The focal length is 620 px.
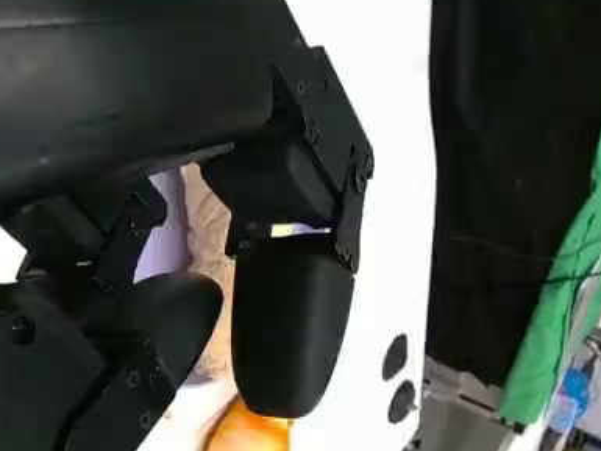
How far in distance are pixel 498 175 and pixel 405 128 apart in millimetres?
430

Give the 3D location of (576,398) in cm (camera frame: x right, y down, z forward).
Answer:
(63.6, 40.1, 139.7)

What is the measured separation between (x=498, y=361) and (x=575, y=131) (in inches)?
16.11

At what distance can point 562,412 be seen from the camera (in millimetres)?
1416

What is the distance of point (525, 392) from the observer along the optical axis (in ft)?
3.377

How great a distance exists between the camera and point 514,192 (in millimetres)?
949

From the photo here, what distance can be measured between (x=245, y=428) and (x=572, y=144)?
2.196ft

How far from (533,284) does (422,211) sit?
41.9cm

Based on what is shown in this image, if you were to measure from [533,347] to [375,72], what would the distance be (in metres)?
0.672

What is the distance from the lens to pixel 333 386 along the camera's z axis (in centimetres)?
58.0

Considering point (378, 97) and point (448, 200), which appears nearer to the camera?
point (378, 97)

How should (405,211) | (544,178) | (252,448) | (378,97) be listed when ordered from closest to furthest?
(252,448), (378,97), (405,211), (544,178)

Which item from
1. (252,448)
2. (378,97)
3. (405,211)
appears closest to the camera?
(252,448)

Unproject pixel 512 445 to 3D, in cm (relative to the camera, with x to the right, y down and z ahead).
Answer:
(40.8, 42.4, 115.5)

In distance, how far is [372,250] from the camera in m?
0.578

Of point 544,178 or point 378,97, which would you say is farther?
point 544,178

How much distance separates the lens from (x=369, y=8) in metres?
0.478

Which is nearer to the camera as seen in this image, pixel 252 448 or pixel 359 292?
pixel 252 448

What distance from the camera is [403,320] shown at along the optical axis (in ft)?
2.250

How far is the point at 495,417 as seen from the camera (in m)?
1.116

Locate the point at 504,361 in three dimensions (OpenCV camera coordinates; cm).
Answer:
(35.1, 23.4, 104.8)

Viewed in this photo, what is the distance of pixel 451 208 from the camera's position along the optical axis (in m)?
1.012

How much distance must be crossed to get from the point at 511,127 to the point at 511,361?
399 mm
